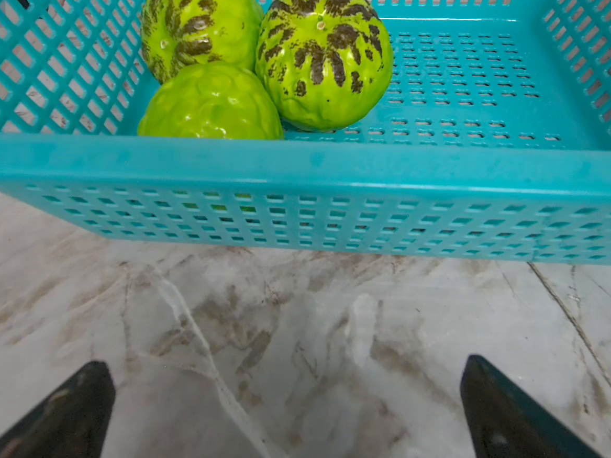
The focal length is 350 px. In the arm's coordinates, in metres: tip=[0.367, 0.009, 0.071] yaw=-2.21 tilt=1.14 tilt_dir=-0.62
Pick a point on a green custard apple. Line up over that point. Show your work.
Green custard apple: at (325, 52)
Where the gripper would land: (291, 408)
Offset right in the picture ≈ 0.019 m
Offset up in the picture ≈ 0.126 m
Picture right, in the arm's axes = (cos(yaw), sin(yaw)) = (cos(-2.21), sin(-2.21)) = (-0.597, -0.803)
Picture up, in the arm's axes = (-sin(yaw), cos(yaw)) = (0.803, -0.597)
Move = offset right · picture right + offset up · picture up = 0.019 · (-0.597, -0.803) + 0.126 · (0.803, -0.597) = (0.090, -0.090) m
Target = tip + move = (0.367, 0.009) + (0.090, -0.090) = (0.457, -0.081) m
Length of the move = √(0.090² + (-0.090)²) = 0.127 m
Lined up to begin with (within 0.02 m)? 0.127 ≥ 0.02, so no
